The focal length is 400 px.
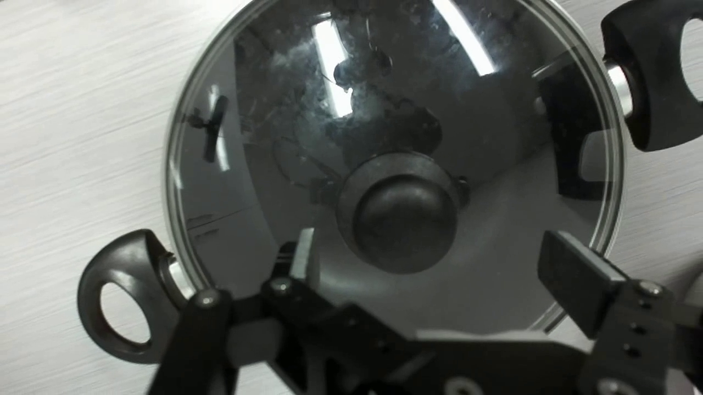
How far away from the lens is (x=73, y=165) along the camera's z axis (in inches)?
12.88

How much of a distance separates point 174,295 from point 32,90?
0.706 ft

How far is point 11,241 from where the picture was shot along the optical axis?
34.3cm

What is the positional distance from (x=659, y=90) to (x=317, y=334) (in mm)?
228

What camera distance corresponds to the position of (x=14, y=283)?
1.159ft

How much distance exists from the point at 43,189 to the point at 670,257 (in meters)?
0.54

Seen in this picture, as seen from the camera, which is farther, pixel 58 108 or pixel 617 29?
pixel 58 108

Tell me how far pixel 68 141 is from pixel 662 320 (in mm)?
384

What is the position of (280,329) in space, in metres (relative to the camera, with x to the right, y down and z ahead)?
(-0.020, 0.037, 0.113)

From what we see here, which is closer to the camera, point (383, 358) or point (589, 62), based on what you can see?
point (383, 358)

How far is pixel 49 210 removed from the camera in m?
0.34

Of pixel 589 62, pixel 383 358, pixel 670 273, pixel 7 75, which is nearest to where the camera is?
pixel 383 358

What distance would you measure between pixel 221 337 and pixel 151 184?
277 mm

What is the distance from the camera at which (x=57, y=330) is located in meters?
0.37

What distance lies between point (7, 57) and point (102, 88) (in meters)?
0.07

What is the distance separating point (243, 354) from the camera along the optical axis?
0.365ft

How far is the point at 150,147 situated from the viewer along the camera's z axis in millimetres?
324

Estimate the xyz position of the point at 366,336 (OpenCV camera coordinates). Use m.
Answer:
(0.003, 0.030, 0.089)

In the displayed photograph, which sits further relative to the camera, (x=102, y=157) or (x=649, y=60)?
(x=102, y=157)

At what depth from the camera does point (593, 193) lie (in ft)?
0.71

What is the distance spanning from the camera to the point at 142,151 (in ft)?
1.06

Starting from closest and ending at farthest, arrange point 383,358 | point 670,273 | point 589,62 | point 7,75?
point 383,358 → point 589,62 → point 7,75 → point 670,273

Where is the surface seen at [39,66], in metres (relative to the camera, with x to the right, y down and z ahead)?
(-0.240, -0.102, 0.308)
